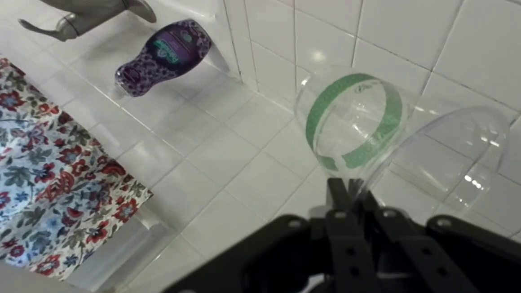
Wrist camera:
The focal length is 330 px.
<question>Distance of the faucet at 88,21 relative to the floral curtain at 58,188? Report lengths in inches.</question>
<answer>About 20.4 in</answer>
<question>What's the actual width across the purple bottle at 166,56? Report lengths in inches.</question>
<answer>About 3.7 in</answer>
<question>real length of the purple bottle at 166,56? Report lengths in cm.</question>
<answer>About 22.3 cm</answer>
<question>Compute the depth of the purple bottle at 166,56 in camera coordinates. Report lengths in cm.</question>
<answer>About 69.4 cm</answer>
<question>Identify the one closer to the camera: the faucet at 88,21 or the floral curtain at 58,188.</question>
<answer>The floral curtain</answer>
